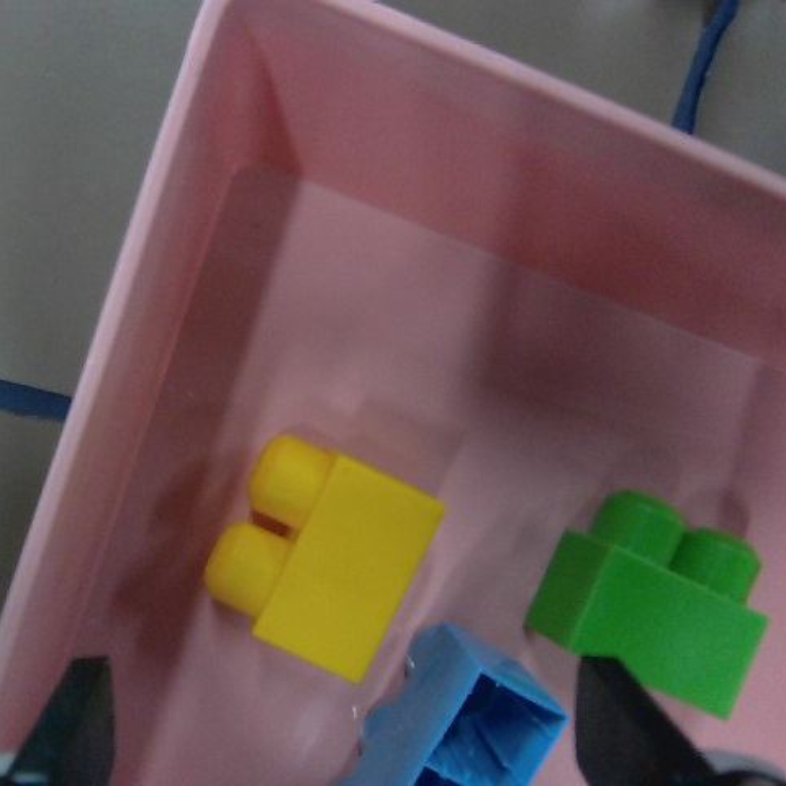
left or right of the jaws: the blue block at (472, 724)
right
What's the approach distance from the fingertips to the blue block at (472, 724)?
~8.0 cm
